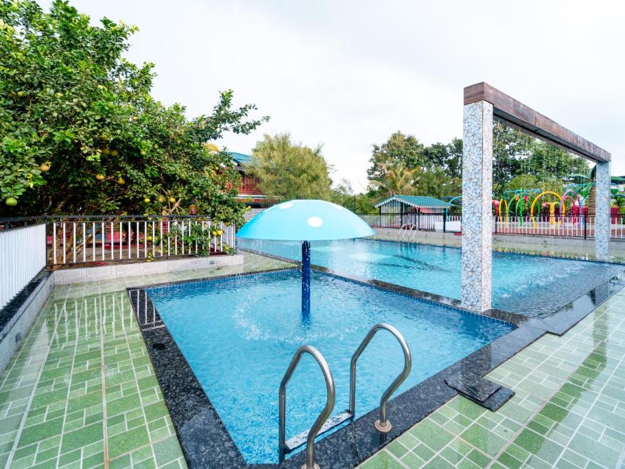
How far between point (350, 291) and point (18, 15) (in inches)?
412

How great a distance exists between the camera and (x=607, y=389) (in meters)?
2.72

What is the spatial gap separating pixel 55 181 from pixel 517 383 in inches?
382

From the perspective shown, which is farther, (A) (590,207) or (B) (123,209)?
(A) (590,207)

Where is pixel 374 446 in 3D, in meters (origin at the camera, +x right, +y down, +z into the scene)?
(0.43, 1.46, 2.09)

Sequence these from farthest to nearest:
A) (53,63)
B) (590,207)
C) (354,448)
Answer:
1. (590,207)
2. (53,63)
3. (354,448)

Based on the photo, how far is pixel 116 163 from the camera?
783 centimetres

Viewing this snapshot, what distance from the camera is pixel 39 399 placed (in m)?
2.73

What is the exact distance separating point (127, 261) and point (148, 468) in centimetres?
742

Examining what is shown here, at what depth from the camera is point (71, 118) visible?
637 cm

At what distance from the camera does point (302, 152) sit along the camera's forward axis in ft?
74.0

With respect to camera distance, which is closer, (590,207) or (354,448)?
(354,448)

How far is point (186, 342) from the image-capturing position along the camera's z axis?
14.7ft

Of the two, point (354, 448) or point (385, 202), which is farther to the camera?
point (385, 202)

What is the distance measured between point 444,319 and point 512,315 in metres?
1.00

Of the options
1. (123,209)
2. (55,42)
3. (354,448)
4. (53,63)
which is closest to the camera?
(354,448)

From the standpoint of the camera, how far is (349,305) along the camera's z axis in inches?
235

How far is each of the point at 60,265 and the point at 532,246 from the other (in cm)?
1800

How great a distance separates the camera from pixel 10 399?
8.91 feet

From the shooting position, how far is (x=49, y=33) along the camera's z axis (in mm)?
7556

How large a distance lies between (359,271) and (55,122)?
8138 mm

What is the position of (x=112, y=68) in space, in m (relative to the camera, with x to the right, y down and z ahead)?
(-5.65, -4.71, 8.81)

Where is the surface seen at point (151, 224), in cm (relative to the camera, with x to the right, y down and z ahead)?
(-477, -30, 917)
